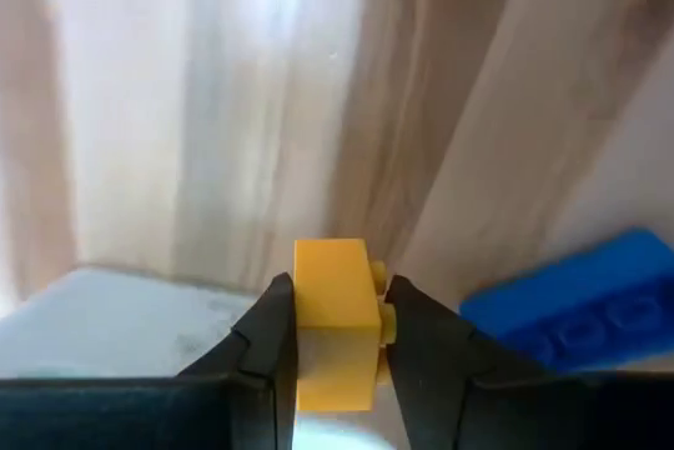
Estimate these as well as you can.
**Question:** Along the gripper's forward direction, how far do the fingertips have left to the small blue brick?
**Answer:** 1.1 centimeters

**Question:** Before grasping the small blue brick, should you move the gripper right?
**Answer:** yes

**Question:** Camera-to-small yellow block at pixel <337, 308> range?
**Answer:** 9.3 centimeters

